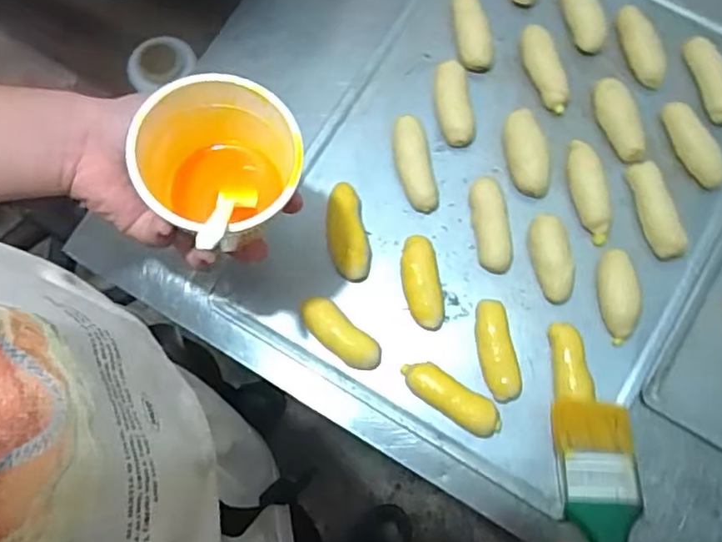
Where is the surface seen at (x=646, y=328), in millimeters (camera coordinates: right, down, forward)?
(228, 46, 494)

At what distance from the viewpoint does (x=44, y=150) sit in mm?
379

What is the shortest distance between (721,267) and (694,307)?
0.04m

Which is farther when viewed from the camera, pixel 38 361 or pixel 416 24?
pixel 416 24

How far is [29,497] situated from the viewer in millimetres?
234

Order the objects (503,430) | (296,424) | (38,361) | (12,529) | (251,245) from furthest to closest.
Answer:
(296,424)
(503,430)
(251,245)
(38,361)
(12,529)

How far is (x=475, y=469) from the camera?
478 millimetres

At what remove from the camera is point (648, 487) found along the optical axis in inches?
18.44

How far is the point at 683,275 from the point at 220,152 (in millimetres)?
371

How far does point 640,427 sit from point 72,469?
15.90 inches

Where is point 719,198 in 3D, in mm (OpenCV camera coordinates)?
(300, -60, 520)

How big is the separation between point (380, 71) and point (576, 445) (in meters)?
0.35

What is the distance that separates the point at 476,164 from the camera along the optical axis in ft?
1.76

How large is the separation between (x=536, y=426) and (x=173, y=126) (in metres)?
0.33

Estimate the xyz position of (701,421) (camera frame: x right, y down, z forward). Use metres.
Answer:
(0.265, 0.117, 0.476)

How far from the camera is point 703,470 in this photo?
469 millimetres

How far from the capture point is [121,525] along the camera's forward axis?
276mm

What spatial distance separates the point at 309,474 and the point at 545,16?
93.5cm

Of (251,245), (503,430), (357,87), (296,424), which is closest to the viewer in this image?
(251,245)

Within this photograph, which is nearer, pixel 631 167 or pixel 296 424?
pixel 631 167

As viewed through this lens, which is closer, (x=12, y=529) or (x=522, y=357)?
(x=12, y=529)

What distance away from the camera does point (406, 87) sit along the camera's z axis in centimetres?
55.7

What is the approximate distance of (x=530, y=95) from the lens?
1.790 feet
